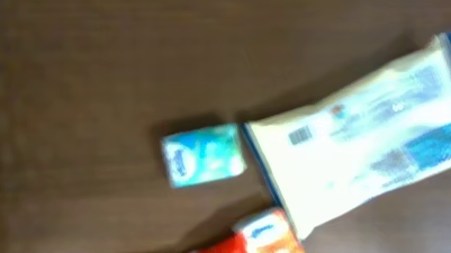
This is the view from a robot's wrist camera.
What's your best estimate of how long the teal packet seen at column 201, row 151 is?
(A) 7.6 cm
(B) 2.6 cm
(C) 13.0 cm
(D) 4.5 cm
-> A
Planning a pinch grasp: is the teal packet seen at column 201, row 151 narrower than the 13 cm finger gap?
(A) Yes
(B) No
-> A
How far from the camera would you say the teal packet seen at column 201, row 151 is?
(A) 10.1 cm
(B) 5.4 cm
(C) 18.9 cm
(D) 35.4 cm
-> D
